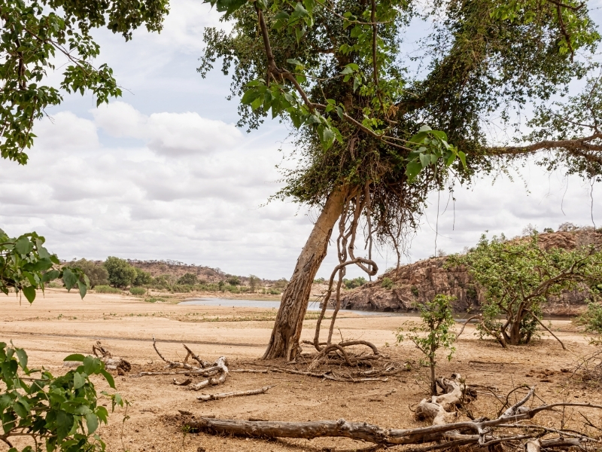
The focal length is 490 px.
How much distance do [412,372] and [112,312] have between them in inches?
835

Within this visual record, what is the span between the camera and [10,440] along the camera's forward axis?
4875 millimetres

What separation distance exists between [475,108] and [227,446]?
27.5 ft

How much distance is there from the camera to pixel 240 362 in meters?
9.92

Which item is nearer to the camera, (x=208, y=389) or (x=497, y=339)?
(x=208, y=389)

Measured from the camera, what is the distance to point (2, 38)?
4895mm

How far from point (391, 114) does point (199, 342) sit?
30.7ft

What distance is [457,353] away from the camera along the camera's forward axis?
12281 mm

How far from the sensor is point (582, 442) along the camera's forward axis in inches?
156

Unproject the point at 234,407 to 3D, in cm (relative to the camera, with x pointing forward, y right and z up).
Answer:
(627, -86, -234)

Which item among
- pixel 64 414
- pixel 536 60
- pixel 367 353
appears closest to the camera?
pixel 64 414

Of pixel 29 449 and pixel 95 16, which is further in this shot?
pixel 95 16

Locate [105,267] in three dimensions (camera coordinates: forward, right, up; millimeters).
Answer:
(66000, -26423, -5651)

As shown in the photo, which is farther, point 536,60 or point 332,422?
point 536,60

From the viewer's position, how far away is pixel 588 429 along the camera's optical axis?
213 inches

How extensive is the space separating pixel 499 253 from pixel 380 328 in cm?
1075

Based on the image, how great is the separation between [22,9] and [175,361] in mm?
6551

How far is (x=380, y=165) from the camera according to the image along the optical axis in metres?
10.0

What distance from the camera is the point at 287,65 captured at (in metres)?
9.64

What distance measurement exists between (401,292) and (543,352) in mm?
36299

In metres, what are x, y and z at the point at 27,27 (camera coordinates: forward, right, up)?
(5.60, -3.14, 2.28)

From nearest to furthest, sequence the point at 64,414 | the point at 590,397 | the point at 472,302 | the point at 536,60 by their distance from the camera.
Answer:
the point at 64,414, the point at 590,397, the point at 536,60, the point at 472,302

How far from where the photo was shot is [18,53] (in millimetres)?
5438
